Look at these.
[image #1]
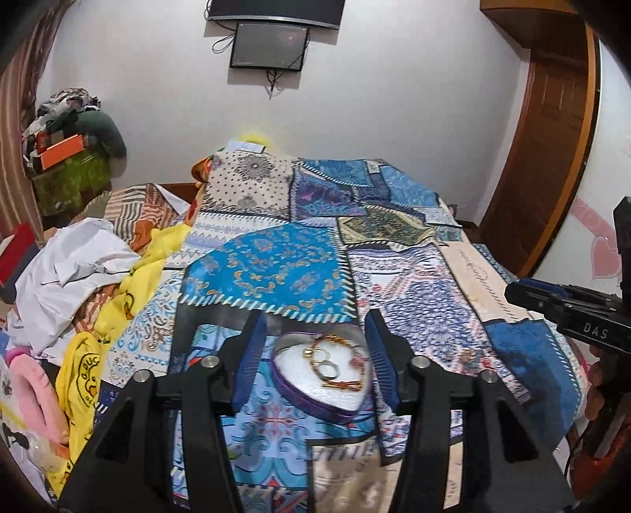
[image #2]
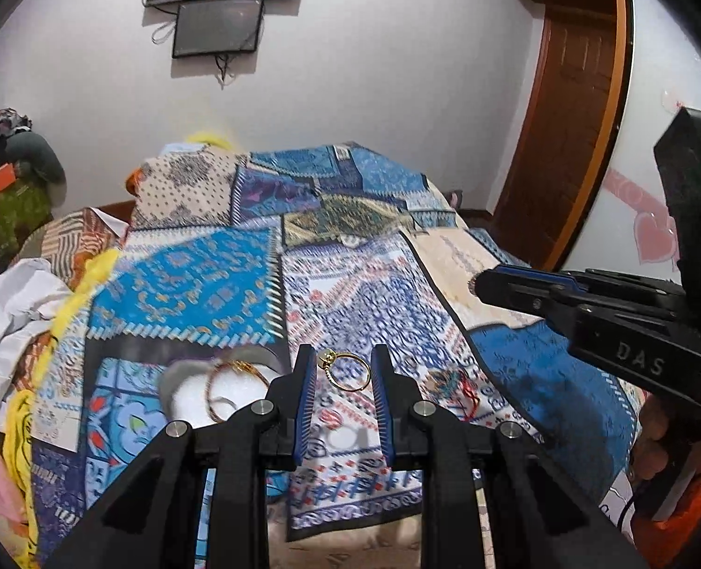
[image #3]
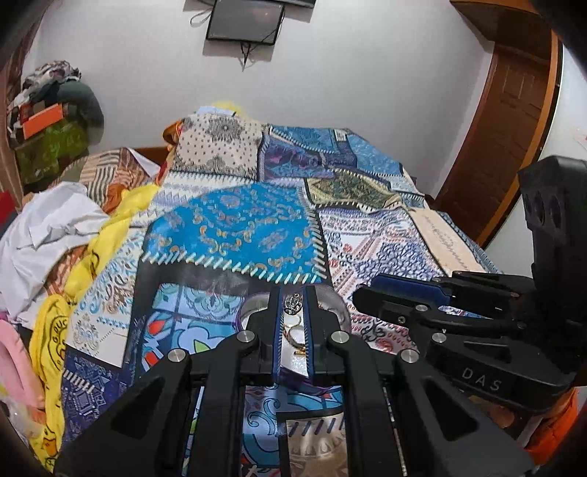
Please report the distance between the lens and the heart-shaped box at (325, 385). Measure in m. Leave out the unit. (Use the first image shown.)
0.195
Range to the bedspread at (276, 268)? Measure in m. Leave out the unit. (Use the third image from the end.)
0.335
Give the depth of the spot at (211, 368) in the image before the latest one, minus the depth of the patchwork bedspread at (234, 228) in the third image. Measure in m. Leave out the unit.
-0.081
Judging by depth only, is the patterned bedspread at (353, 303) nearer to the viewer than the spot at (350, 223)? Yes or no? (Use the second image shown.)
Yes
